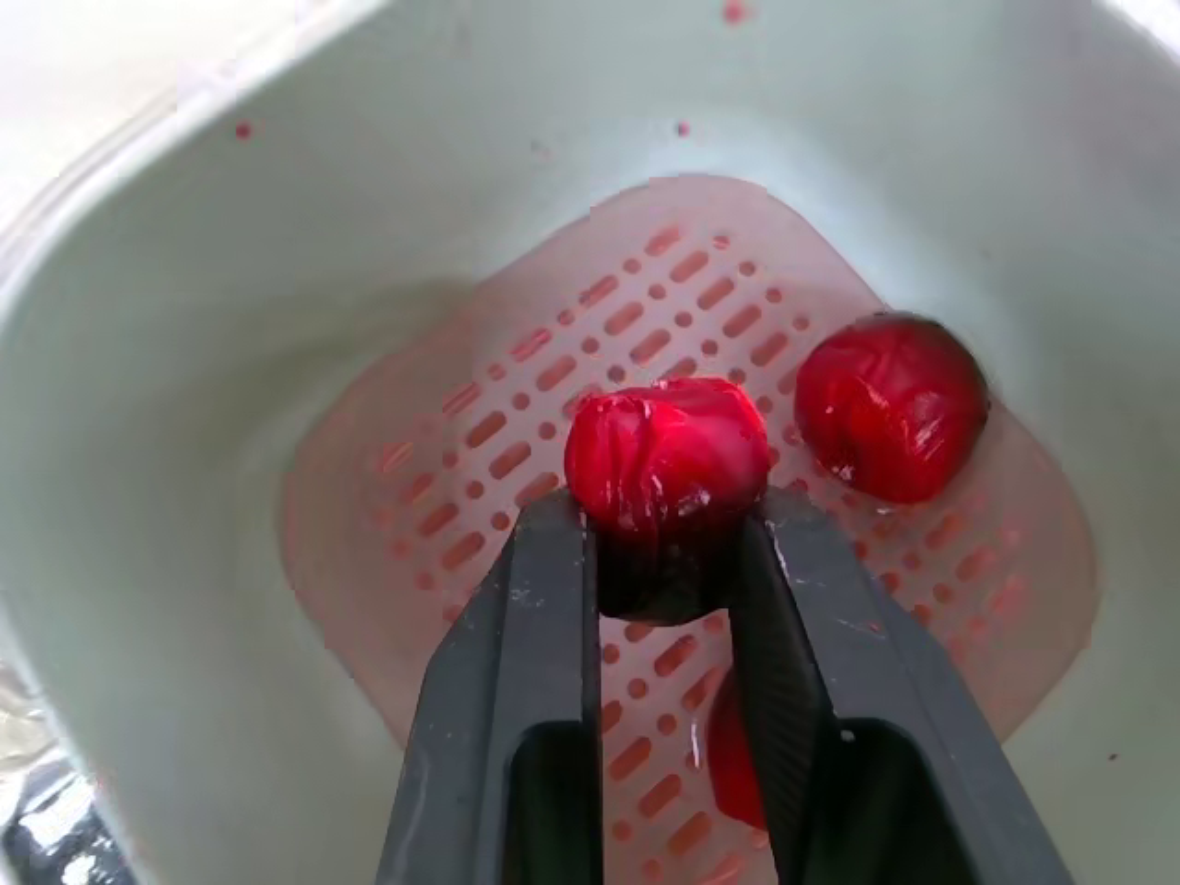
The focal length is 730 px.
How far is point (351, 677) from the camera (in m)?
0.126
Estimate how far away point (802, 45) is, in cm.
10.7
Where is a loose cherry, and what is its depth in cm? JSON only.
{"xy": [889, 404], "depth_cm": 11.7}
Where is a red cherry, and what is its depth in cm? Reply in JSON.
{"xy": [668, 452], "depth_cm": 7.7}
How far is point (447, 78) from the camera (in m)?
0.099
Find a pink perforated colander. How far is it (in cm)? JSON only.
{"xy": [463, 555], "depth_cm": 13.0}
